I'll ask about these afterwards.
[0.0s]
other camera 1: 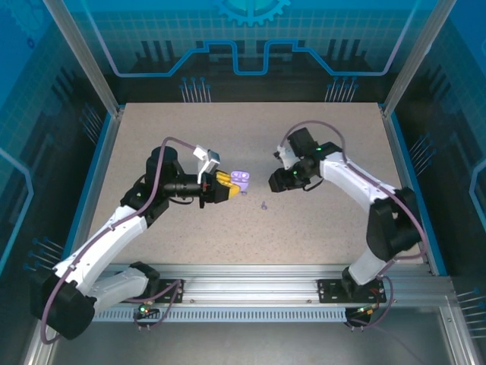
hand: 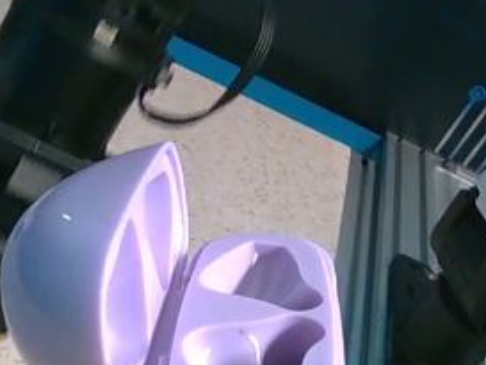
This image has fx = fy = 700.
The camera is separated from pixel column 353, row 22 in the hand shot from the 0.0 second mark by 73 cm.
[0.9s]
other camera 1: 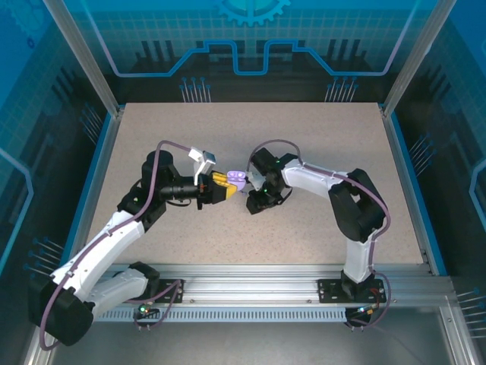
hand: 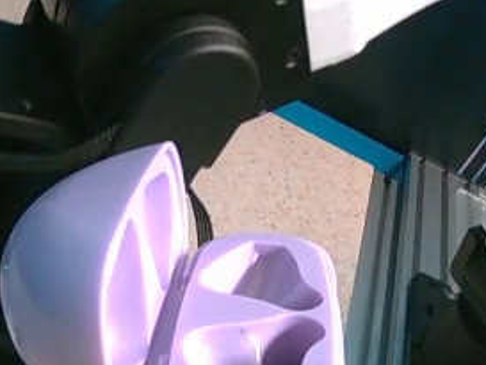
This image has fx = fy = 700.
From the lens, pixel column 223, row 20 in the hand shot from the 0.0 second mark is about 76 cm away.
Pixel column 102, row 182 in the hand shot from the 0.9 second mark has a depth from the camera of 8 cm.
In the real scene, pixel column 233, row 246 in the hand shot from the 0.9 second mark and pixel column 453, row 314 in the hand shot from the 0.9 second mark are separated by 44 cm, point to point.
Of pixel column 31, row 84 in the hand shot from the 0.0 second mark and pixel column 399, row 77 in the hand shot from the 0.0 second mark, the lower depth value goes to pixel column 31, row 84 in the hand shot from the 0.0 second mark.
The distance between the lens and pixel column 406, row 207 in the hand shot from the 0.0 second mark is 69 cm.
